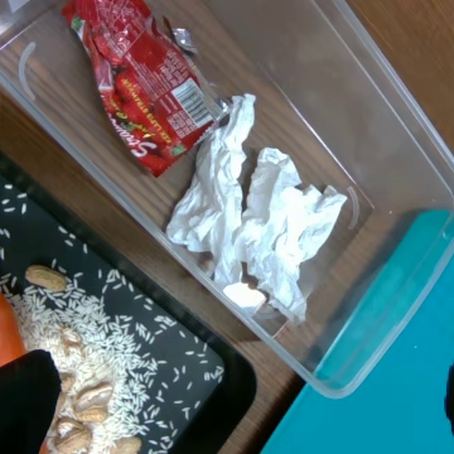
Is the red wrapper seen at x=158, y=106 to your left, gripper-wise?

Yes.

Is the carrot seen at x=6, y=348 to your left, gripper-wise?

Yes.

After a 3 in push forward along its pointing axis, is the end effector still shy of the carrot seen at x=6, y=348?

Yes.

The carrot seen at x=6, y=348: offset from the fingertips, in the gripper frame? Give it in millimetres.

left 147, then down 99, then forward 115

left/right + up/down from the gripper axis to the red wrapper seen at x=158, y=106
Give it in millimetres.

left 65, then up 24

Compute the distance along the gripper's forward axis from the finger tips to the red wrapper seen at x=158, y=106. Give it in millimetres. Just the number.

217

